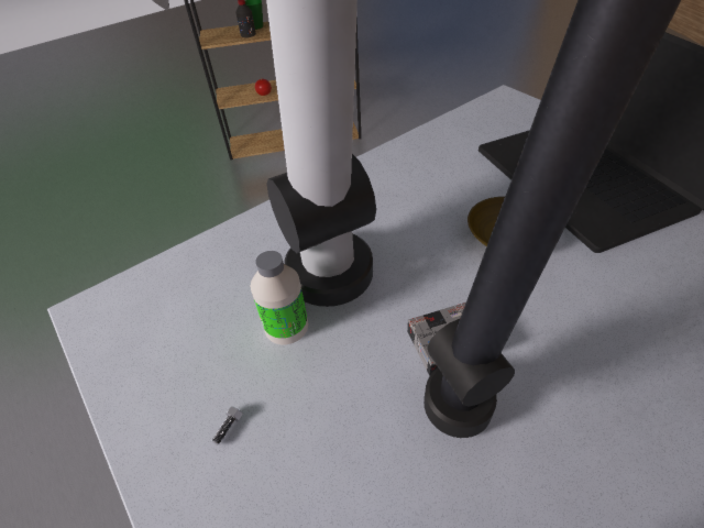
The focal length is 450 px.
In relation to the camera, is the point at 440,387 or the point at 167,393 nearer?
the point at 440,387

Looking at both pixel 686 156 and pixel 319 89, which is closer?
pixel 319 89

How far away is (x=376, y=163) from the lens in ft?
2.775

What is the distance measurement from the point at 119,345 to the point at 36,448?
109.8 centimetres

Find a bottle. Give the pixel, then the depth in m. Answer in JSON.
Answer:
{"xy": [278, 299], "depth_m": 0.516}

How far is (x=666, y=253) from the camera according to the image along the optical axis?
2.153 feet

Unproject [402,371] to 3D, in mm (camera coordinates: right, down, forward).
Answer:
(61, 130, 547)

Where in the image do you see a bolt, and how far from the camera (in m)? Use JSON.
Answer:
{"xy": [227, 424], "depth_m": 0.501}

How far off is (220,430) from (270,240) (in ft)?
1.025

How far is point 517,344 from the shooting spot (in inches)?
22.21

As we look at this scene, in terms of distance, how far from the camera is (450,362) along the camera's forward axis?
424mm

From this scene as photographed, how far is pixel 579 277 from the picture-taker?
2.078 ft

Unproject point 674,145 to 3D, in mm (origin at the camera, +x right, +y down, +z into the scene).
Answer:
(522, -191, 730)

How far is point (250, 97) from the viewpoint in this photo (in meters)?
2.218

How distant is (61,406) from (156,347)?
1.153 meters

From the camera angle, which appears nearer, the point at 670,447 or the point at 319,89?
the point at 319,89

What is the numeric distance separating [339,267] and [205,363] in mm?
209

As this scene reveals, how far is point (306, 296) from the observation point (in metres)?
0.610

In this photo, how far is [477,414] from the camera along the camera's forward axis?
0.470 m
